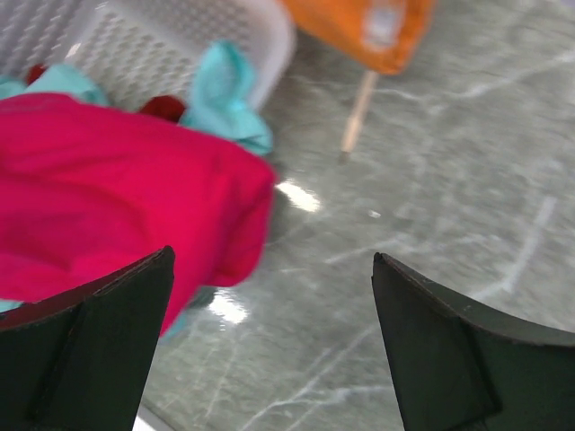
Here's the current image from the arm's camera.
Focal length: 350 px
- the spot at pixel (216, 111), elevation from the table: 0.131 m
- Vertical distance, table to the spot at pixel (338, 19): 0.131 m
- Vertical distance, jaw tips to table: 0.200 m
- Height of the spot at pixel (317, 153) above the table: 0.000 m
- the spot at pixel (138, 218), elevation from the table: 0.157 m
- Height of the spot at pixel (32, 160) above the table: 0.172 m
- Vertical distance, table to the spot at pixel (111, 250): 0.151 m
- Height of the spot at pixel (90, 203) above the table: 0.166 m
